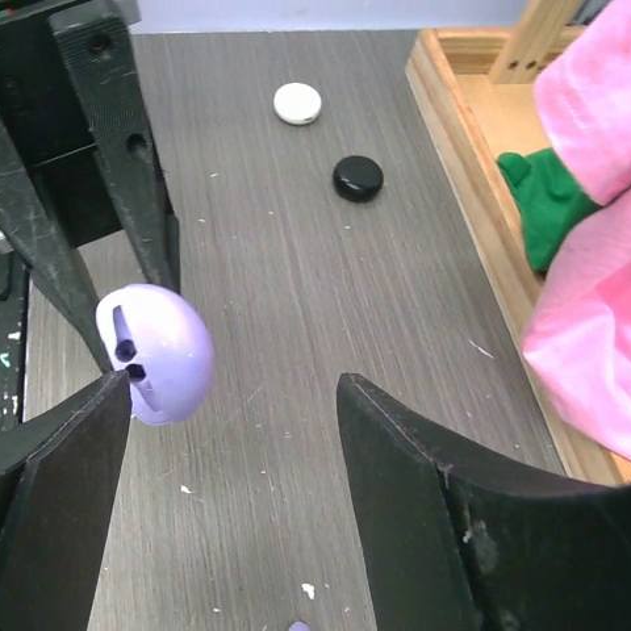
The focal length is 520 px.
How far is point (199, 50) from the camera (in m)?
0.580
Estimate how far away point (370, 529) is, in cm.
11.4
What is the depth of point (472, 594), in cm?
6.7
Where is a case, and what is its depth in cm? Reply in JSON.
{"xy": [155, 352], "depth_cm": 16.9}
